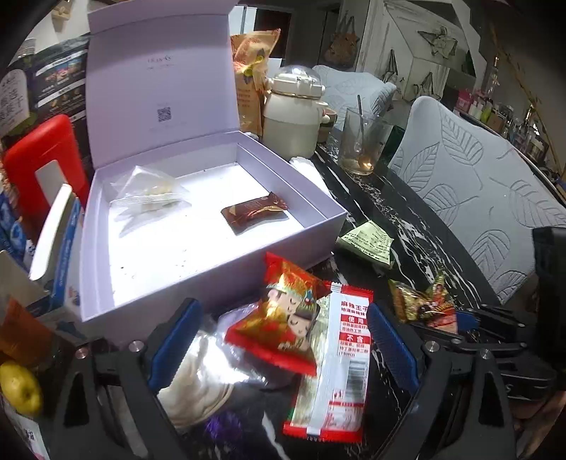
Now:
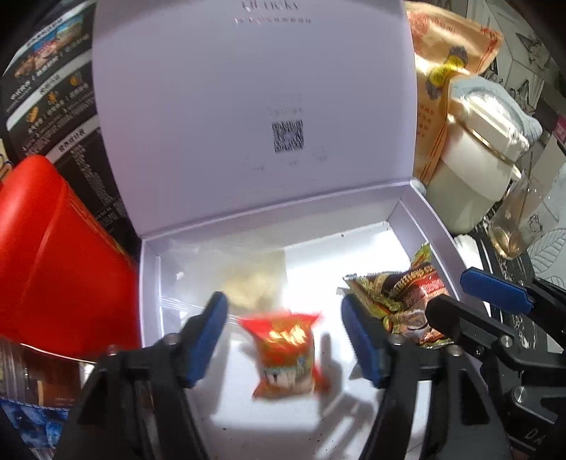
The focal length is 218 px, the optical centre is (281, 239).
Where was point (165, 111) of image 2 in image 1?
[116, 107]
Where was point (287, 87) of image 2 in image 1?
[164, 94]
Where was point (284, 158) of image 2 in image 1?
[162, 124]
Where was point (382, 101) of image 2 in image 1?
[212, 92]
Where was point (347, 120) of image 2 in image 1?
[192, 104]
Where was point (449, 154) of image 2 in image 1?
[266, 110]
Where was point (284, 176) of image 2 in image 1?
[164, 132]
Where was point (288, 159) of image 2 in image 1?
[165, 124]
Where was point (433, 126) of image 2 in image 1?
[252, 98]
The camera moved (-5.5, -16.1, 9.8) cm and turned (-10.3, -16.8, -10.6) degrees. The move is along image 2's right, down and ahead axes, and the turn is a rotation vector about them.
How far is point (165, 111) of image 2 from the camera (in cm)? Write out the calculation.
Same point in image 1: (116, 107)
Lens distortion: too large to triangulate
Depth by eye ≈ 9.0 cm
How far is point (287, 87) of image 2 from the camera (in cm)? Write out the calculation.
Same point in image 1: (164, 94)
Lens distortion: too large to triangulate
Depth by eye ≈ 10.0 cm
